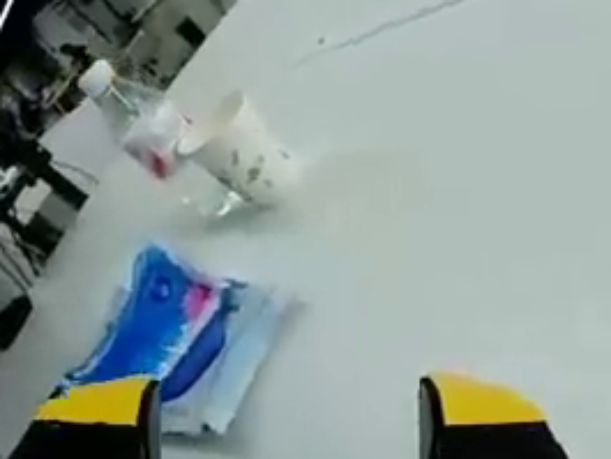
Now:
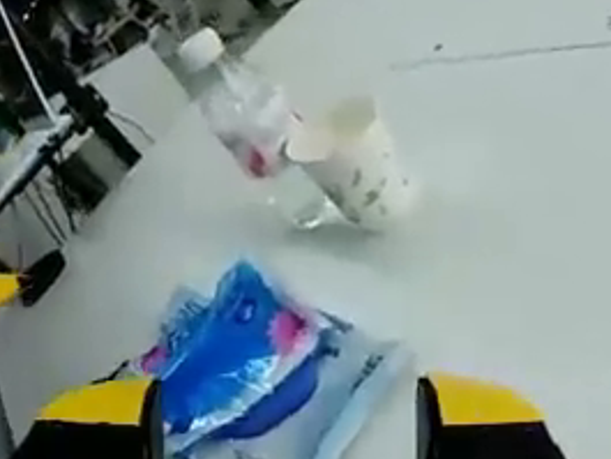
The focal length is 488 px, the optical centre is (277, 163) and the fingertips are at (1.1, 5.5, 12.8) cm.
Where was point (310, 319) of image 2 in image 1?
[213, 285]
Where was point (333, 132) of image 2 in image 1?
[214, 125]
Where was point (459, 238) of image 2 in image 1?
[334, 195]
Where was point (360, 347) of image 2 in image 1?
[255, 299]
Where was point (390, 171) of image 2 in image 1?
[268, 148]
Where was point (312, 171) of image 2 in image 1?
[201, 162]
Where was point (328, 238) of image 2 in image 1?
[234, 221]
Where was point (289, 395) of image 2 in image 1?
[202, 351]
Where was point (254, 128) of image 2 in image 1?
[150, 135]
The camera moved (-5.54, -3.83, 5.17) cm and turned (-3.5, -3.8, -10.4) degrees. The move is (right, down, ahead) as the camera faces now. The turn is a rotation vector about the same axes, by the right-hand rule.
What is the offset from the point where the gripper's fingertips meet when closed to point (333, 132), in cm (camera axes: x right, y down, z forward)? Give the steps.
Match in image 1: (214, 125)
Lens distortion: small
With the camera's turn undone = (214, 125) rotated by (3.5, 3.8, 10.4) degrees = (257, 87)
Disparity in x = 257 - 333 = -76 px
Pixels from centre = 257 - 277 = -20 px
Depth = (focal length * move right - pixels from centre * move ahead) / disparity = (488 * (-5.54) - (-20) * 5.17) / (-76) = (-2703.52 - (-103.4)) / (-76) = -2600.12 / (-76) = 34.2 cm
Right of the camera = (x - centre x) * depth / focal length = (333 - 277) * 34.2 / 488 = 3.9 cm
Down from the camera = (y - centre y) * depth / focal length = (132 - 163) * 34.2 / 488 = -2.2 cm
Offset = (right, down, depth) - fingertips = (3.9, -2.2, 34.2) - (1.1, 5.5, 12.8) = (2.8, -7.7, 21.4) cm
Would closing now pinch that exact spot? no
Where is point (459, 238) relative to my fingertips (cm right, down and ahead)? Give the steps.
Match in image 1: (334, 195)
Lens distortion: too large to triangulate
Depth by eye ≈ 29.5 cm
Right of the camera ≈ 11.7 cm
Down from the camera ≈ 4.8 cm
Offset = (right, down, depth) - fingertips = (11.7, 4.8, 29.5) - (1.1, 5.5, 12.8) = (10.6, -0.7, 16.7) cm
Would closing now pinch that exact spot? no
